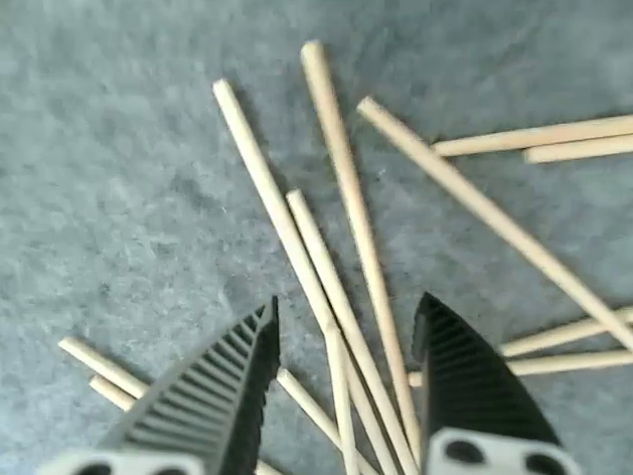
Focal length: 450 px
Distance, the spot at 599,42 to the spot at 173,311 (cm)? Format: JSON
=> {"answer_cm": 16.9}
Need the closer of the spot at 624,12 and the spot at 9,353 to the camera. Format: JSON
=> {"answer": "spot at 624,12"}
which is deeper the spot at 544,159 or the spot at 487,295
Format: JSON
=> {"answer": "spot at 487,295"}
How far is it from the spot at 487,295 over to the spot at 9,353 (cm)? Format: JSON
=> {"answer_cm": 18.5}
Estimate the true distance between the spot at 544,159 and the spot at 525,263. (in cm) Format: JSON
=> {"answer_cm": 4.0}
